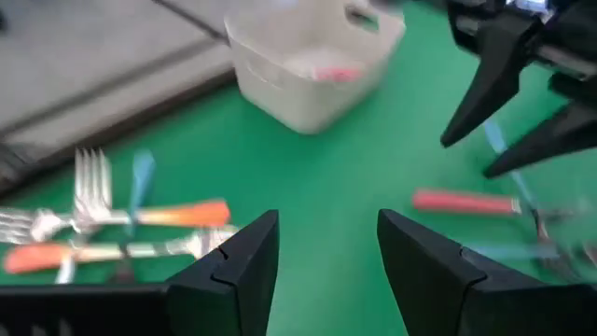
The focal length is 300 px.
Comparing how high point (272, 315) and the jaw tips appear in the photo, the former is lower.
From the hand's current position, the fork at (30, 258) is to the left.
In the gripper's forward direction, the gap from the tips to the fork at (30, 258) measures 9.4cm.
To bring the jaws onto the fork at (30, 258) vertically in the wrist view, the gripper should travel 8.4cm down.
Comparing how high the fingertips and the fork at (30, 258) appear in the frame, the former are higher.
